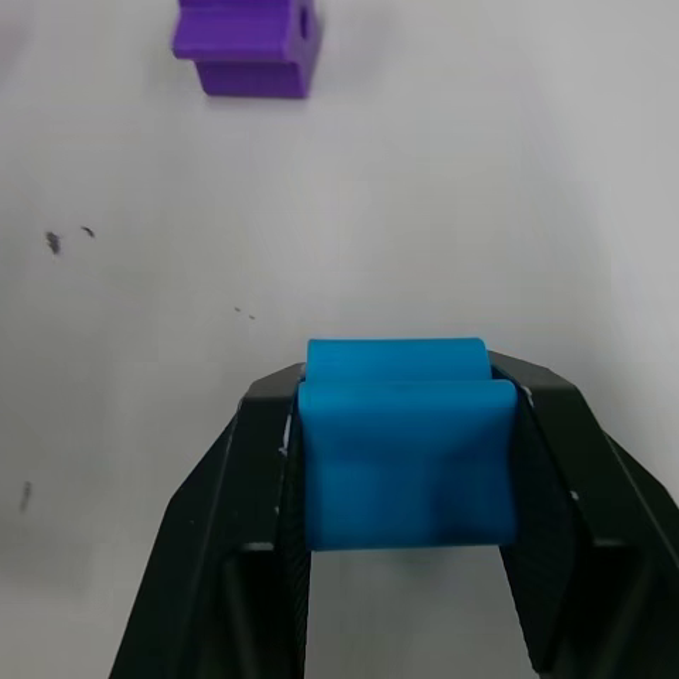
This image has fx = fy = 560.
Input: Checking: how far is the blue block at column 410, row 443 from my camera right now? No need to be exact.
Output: 8 cm
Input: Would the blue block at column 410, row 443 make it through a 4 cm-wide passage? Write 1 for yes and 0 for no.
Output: 1
